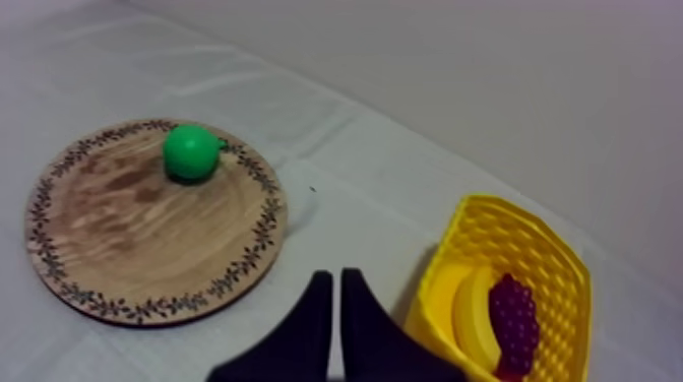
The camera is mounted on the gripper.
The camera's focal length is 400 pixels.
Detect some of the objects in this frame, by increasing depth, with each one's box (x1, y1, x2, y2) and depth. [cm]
- round wooden plate: [25, 120, 287, 326]; 35.4 cm
- yellow banana: [452, 266, 501, 372]; 37.2 cm
- purple grape bunch: [489, 273, 540, 376]; 38.7 cm
- green lime: [163, 125, 223, 180]; 41.4 cm
- yellow plastic basket: [405, 195, 592, 382]; 43.4 cm

